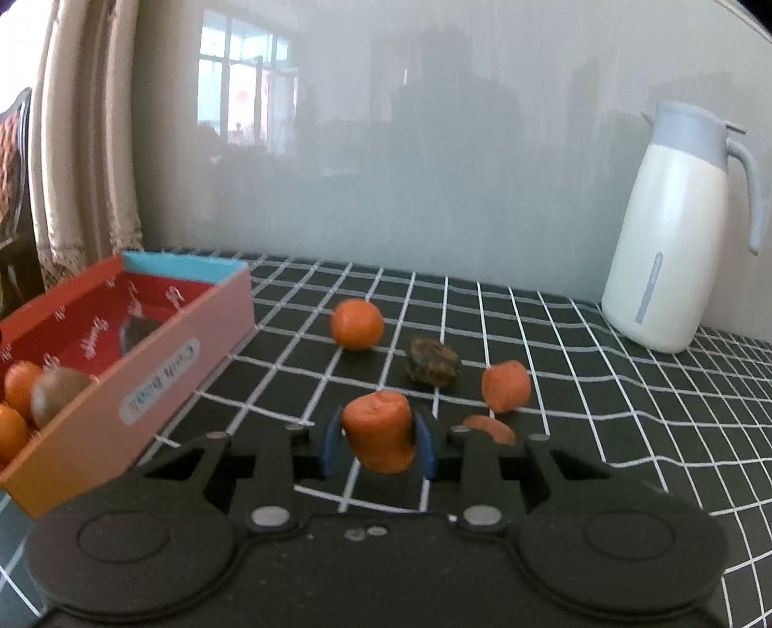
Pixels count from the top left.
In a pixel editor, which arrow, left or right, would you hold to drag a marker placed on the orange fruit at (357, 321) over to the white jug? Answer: right
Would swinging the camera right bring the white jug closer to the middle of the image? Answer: yes
